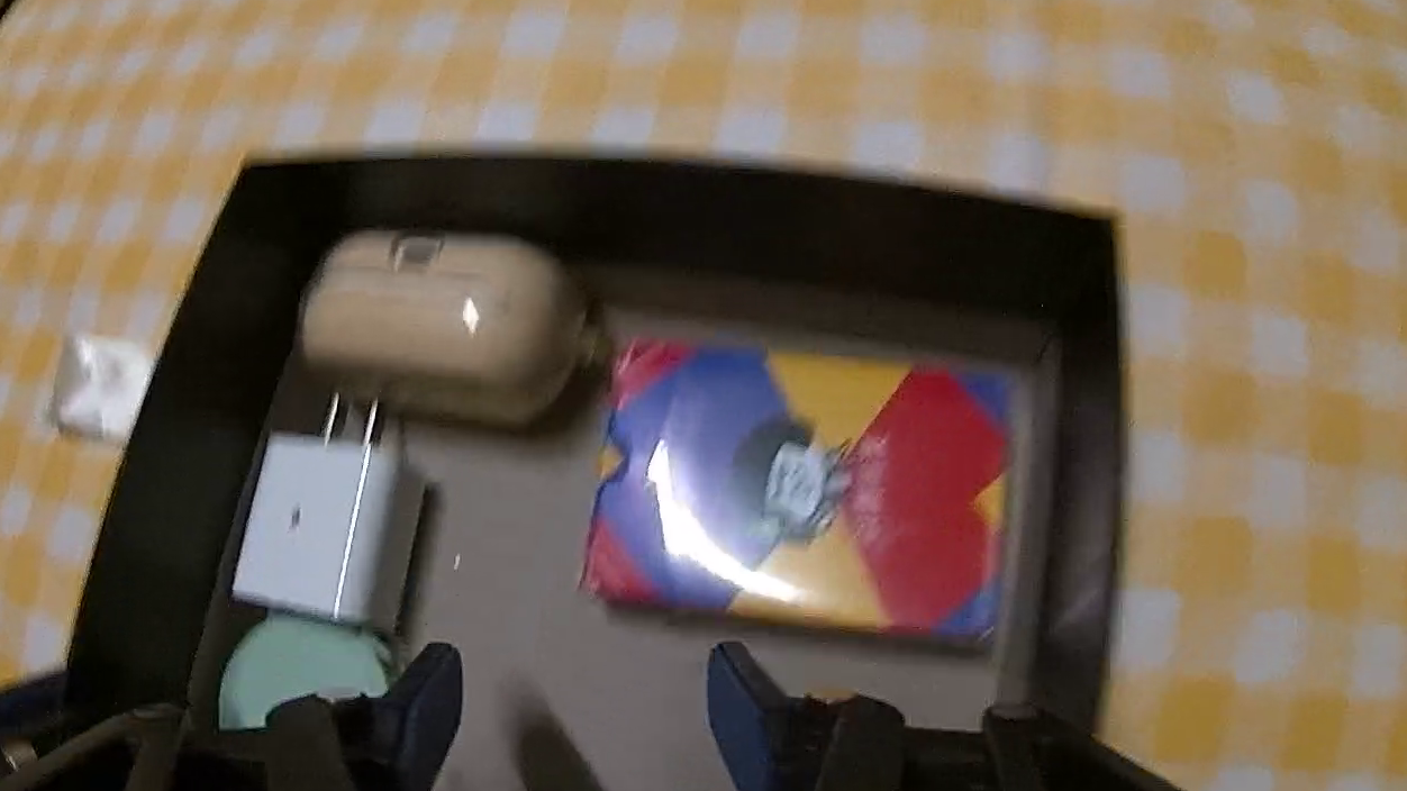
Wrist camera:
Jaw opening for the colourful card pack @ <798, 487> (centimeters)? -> 5.9 cm
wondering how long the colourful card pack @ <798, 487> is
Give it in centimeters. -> 9.0 cm
